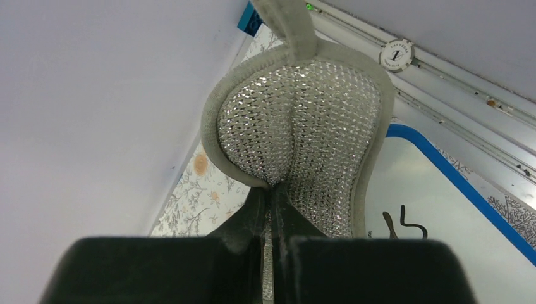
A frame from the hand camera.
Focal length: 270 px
### Determine whether the grey sparkly cloth seen at (296, 114) is positioned to the right of the gripper in the frame.
yes

### From the camera, how far is the grey sparkly cloth seen at (296, 114) in centimetres? No need to be exact. Say it as you would aloud.
twelve centimetres

